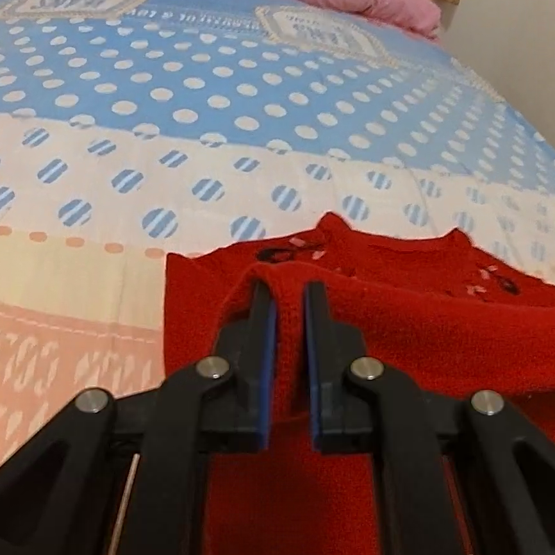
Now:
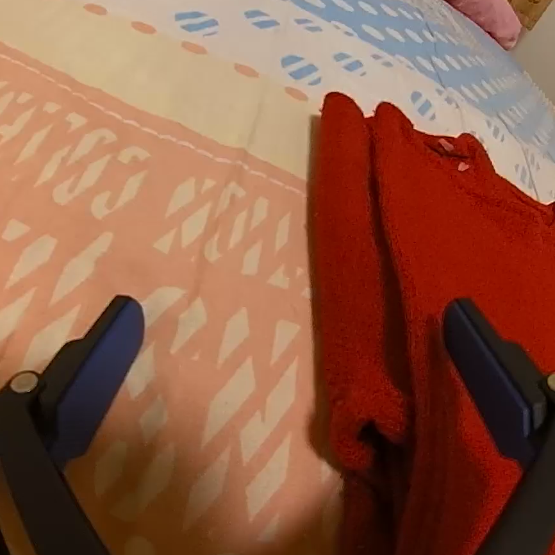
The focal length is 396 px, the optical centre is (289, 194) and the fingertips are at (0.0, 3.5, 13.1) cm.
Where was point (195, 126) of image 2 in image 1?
[81, 315]
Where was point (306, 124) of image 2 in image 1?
[161, 280]
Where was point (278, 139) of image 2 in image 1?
[139, 302]
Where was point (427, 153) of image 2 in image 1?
[273, 262]
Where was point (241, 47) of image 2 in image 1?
[109, 224]
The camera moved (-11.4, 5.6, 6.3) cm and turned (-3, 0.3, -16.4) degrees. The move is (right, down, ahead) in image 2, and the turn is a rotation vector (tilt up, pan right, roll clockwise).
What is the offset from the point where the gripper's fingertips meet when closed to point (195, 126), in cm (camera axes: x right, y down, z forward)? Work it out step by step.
Same point in image 1: (81, 315)
Lens distortion: too large to triangulate
Depth ≈ 16.9 cm
Right of the camera = (x - centre x) * depth / focal length = (195 - 289) * 16.9 / 396 = -4.0 cm
Down from the camera = (y - centre y) * depth / focal length = (126 - 194) * 16.9 / 396 = -2.9 cm
Offset = (right, down, depth) - fingertips = (-4.0, -2.9, 16.9) - (0.0, 3.5, 13.1) = (-4.0, -6.4, 3.8) cm
Between the fingers? no
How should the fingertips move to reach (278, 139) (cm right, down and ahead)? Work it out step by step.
Same point in image 1: (139, 302)
Lens distortion: too large to triangulate
Depth ≈ 19.1 cm
Right of the camera = (x - centre x) * depth / focal length = (278 - 289) * 19.1 / 396 = -0.5 cm
Down from the camera = (y - centre y) * depth / focal length = (139 - 194) * 19.1 / 396 = -2.7 cm
Offset = (right, down, depth) - fingertips = (-0.5, -2.7, 19.1) - (0.0, 3.5, 13.1) = (-0.5, -6.2, 6.0) cm
Between the fingers? no
